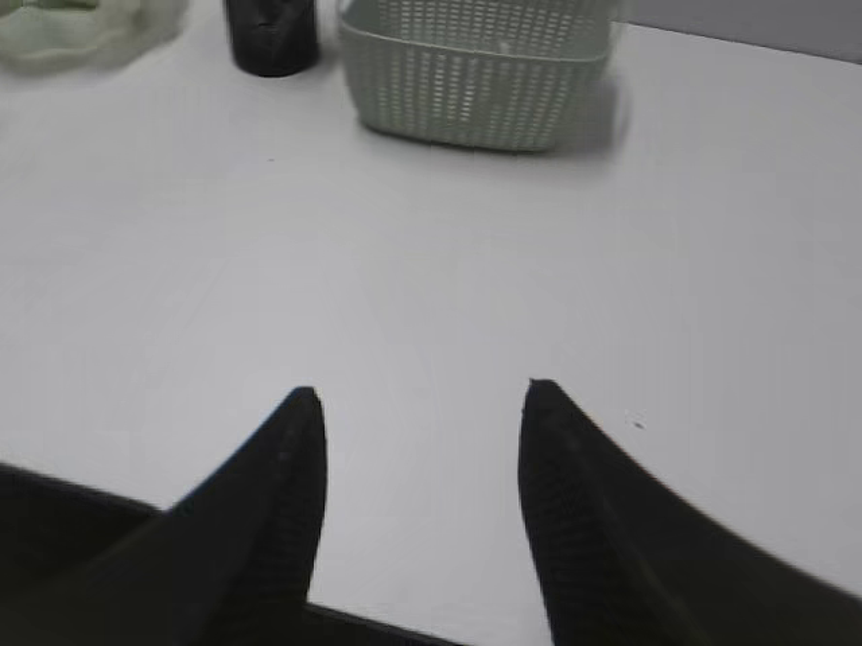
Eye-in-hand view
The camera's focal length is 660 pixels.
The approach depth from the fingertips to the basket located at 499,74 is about 38 centimetres.
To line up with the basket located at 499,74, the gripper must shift right.
